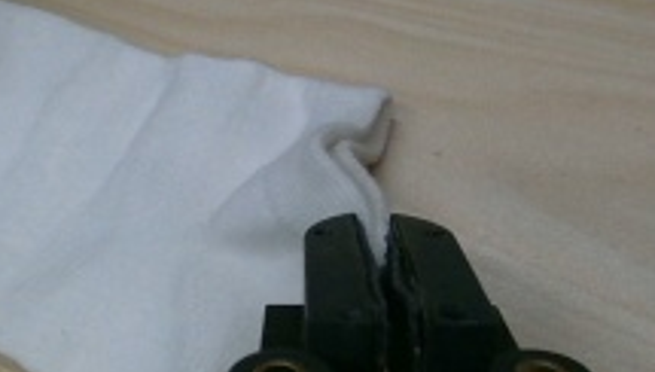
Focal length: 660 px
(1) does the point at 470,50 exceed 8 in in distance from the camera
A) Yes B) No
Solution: B
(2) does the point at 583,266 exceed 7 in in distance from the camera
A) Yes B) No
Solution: B
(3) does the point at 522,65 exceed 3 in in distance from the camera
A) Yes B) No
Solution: A
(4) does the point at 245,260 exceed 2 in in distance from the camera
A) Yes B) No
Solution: A
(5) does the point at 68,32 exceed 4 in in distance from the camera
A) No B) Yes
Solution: B
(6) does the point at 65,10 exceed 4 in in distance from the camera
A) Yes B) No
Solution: A
